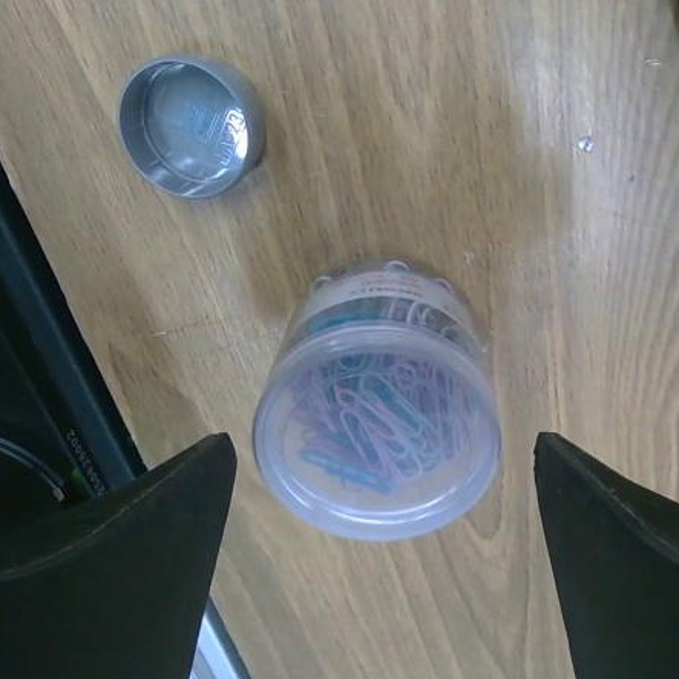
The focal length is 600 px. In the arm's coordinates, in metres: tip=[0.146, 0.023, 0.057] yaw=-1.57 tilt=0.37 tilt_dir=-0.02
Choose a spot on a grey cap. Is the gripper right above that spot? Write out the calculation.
Grey cap: at (192, 115)
Where the gripper would land: (381, 433)
Offset right in the picture ≈ -0.046 m
Offset up in the picture ≈ 0.073 m
Picture right, in the arm's axes = (cos(yaw), sin(yaw)) = (cos(-1.57), sin(-1.57)) = (0.001, -1.000)
Picture up, in the arm's axes = (-sin(yaw), cos(yaw)) = (1.000, 0.001)
Move = offset right × picture right + offset up × picture up = -0.046 × (0.001, -1.000) + 0.073 × (1.000, 0.001) = (0.073, 0.046) m
Target = tip + move = (0.146, 0.023) + (0.073, 0.046) = (0.219, 0.069) m
Length of the move = √(0.073² + 0.046²) = 0.086 m
Lined up (within 0.02 m)? 0.086 ≥ 0.02, so no
